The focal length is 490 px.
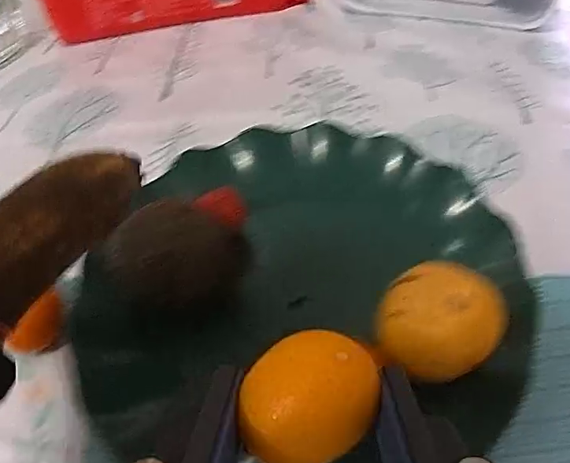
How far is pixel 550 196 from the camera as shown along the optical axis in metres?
0.288

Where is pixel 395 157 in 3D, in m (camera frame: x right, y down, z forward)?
(0.068, -0.046, 0.288)

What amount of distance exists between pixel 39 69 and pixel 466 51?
44.7 centimetres

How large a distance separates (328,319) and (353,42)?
0.297m

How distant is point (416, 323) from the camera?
18.8 cm

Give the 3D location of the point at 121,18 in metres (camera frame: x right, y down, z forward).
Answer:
(-0.179, -0.232, 0.467)

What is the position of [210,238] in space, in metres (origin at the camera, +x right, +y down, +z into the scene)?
(-0.035, 0.003, 0.222)

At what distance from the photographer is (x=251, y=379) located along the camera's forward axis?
108 millimetres

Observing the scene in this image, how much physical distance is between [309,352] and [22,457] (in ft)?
0.656

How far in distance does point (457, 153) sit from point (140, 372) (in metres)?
0.249

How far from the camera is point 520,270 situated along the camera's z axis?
22.5cm

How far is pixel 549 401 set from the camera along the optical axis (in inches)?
8.04

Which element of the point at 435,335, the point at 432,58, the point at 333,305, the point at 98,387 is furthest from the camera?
the point at 432,58

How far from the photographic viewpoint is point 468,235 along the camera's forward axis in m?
0.251

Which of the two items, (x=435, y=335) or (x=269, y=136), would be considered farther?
(x=269, y=136)

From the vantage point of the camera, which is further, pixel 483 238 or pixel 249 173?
pixel 249 173

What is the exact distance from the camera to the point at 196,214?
0.741 feet

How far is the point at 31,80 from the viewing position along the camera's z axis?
45.3 centimetres

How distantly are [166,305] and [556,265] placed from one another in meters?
0.220

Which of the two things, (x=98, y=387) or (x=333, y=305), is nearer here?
(x=98, y=387)

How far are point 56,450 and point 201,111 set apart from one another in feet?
0.883

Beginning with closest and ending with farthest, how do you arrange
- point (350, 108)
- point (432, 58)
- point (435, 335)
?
point (435, 335) < point (350, 108) < point (432, 58)

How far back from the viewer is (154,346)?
0.236 m
